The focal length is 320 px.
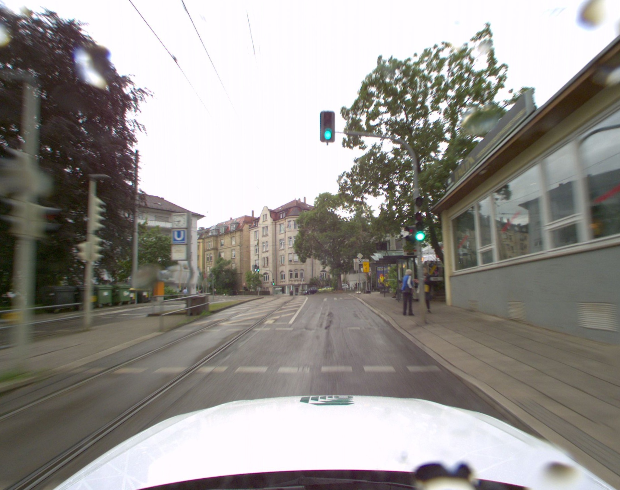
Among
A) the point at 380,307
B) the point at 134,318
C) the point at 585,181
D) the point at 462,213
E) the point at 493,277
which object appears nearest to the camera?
the point at 585,181

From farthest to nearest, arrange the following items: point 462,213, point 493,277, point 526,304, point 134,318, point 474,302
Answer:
point 134,318 > point 462,213 > point 474,302 > point 493,277 > point 526,304

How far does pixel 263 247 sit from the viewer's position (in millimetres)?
79244

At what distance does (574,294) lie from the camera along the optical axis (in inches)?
244

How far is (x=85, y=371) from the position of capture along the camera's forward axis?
20.2ft

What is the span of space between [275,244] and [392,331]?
6898cm

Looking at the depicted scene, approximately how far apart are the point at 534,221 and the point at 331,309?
9023 millimetres

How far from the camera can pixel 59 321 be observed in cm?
1572

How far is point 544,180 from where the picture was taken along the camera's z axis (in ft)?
24.4

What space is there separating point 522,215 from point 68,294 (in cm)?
2106

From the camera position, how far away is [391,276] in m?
23.3

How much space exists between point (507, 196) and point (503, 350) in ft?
18.2

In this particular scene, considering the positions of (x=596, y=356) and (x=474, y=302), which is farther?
(x=474, y=302)

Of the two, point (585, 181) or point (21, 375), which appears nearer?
point (21, 375)

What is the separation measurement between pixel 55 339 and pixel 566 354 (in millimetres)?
13140

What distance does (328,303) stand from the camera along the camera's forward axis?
1870cm

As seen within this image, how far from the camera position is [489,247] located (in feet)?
32.9

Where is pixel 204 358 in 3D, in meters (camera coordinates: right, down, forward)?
(-2.20, 2.36, 6.69)

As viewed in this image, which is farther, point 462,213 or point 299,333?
point 462,213

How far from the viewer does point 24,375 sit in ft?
19.8

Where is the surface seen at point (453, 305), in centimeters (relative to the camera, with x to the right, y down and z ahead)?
(579, 242, 1266)

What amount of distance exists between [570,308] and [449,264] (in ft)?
22.5

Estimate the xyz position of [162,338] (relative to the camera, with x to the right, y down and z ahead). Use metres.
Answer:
(-4.19, 2.66, 9.22)
